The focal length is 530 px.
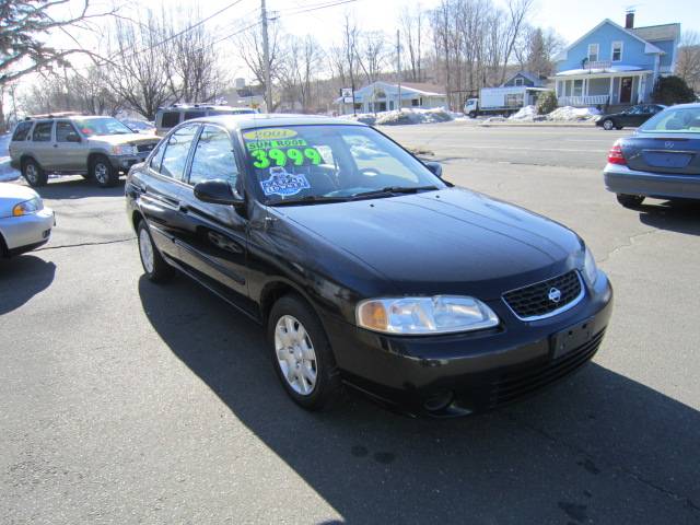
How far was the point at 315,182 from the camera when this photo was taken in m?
3.60

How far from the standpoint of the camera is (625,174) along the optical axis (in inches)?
287

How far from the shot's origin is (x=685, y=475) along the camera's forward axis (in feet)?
8.14

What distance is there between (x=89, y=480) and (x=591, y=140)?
21208 millimetres

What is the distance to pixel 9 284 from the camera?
5.64m

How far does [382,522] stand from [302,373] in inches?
38.3

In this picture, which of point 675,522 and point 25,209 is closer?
point 675,522

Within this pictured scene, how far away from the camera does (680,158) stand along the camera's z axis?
6727mm

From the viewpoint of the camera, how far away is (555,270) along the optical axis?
2.72 meters

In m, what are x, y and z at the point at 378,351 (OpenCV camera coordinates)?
(0.13, 0.41, 2.44)

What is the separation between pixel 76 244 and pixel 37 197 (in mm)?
1100

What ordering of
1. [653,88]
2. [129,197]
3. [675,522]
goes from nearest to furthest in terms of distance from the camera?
[675,522], [129,197], [653,88]

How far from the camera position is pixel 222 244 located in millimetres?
3637

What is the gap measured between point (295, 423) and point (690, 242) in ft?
17.8

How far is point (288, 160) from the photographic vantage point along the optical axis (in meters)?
3.64

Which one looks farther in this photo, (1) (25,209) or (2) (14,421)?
(1) (25,209)

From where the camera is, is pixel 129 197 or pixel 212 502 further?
pixel 129 197

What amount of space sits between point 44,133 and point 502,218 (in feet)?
46.6

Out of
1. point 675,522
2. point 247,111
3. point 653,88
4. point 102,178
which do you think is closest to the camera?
point 675,522

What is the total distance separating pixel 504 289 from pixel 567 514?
1.00 m

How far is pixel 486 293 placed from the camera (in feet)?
8.11

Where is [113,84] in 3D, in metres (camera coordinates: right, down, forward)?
(-13.00, -9.76, 29.23)

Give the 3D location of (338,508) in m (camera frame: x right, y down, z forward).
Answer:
(-0.05, 1.09, 2.36)
